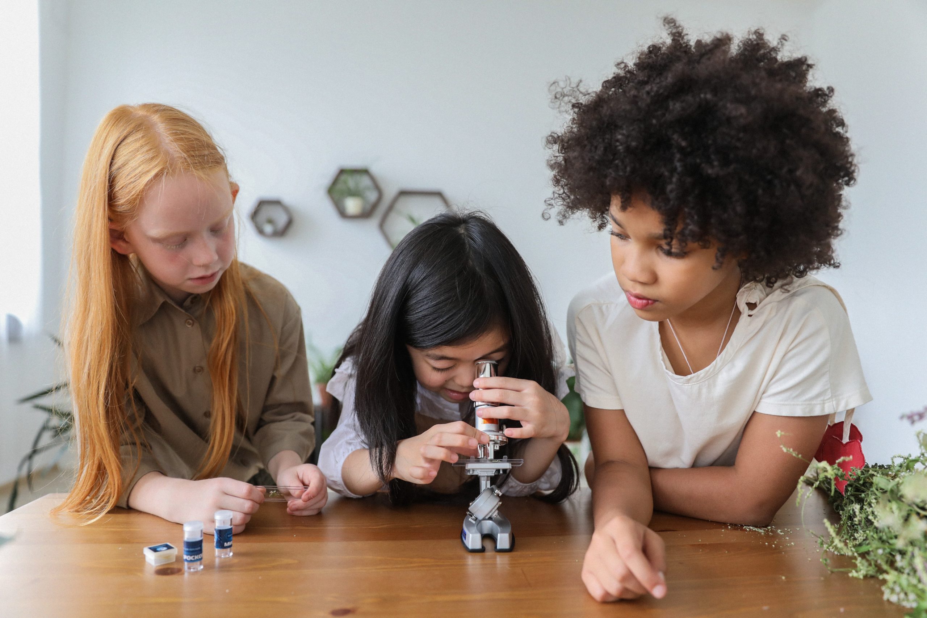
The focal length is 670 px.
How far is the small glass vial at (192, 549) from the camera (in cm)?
85.2
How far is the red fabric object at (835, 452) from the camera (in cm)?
114.7
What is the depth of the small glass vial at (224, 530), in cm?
89.5
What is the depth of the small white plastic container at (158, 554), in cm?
86.5
